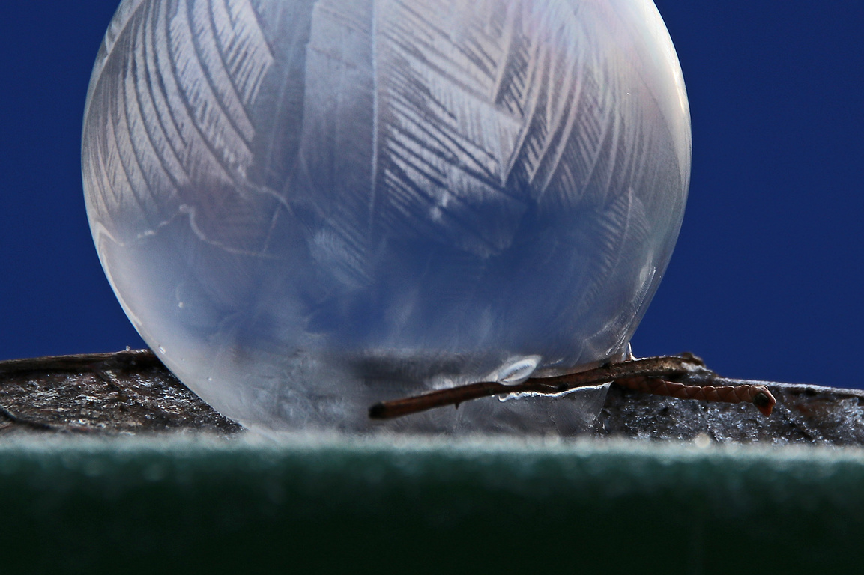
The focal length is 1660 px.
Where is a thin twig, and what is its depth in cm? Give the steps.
Location: (588, 380)
Endpoints: (370, 407), (763, 387)
Apparent span = sqrt((763 - 370)^2 + (407 - 387)^2) = 394 px
Actual span: about 2.6 cm
Depth = focal length * actual span / apparent span = 1660 * 2.6 / 394 = 11.0 cm
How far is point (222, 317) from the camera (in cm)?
10.4
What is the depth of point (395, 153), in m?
0.10
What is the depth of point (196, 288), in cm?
10.4
